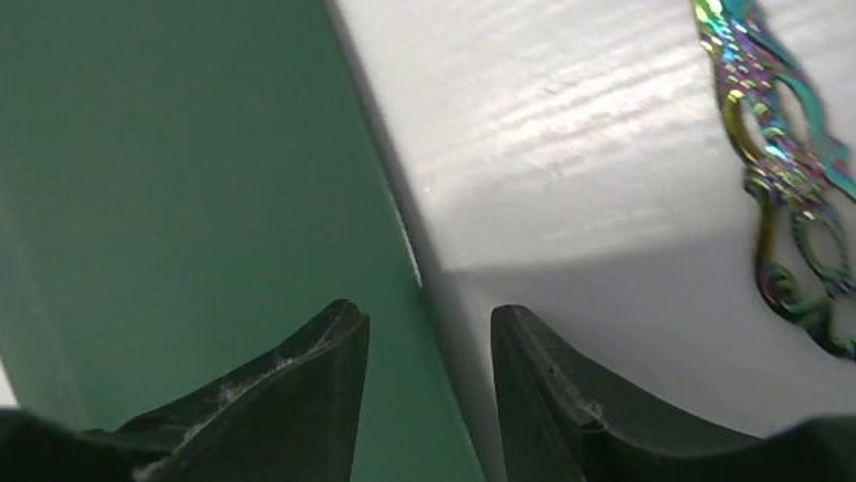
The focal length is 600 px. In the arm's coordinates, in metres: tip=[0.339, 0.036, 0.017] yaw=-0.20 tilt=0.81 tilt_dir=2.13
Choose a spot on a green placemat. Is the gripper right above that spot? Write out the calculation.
Green placemat: at (171, 182)
Where the gripper would land: (466, 308)
Offset right in the image ≈ -0.137 m
Offset up in the image ≈ 0.017 m
Image right, in the arm's axes = (cos(yaw), sin(yaw)) = (cos(-0.20), sin(-0.20)) = (0.980, -0.199)
Image up, in the arm's axes = (-sin(yaw), cos(yaw)) = (0.199, 0.980)
Move = offset right × image right + offset up × image up = -0.137 × (0.980, -0.199) + 0.017 × (0.199, 0.980) = (-0.131, 0.044) m
Target = tip + move = (0.339, 0.036) + (-0.131, 0.044) = (0.208, 0.080) m
Distance to move = √((-0.131)² + 0.044²) = 0.138 m
Lined up (within 0.02 m)? 0.138 ≥ 0.02, so no
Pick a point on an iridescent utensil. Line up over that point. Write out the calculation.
Iridescent utensil: at (792, 169)
Where the gripper would land: (466, 308)
Offset right in the image ≈ 0.069 m
Offset up in the image ≈ 0.046 m
Image right, in the arm's axes = (cos(yaw), sin(yaw)) = (cos(-0.20), sin(-0.20)) = (0.980, -0.199)
Image up, in the arm's axes = (-sin(yaw), cos(yaw)) = (0.199, 0.980)
Move = offset right × image right + offset up × image up = 0.069 × (0.980, -0.199) + 0.046 × (0.199, 0.980) = (0.077, 0.031) m
Target = tip + move = (0.339, 0.036) + (0.077, 0.031) = (0.416, 0.067) m
Distance to move = √(0.077² + 0.031²) = 0.083 m
Lined up already (within 0.02 m)? 0.083 ≥ 0.02, so no
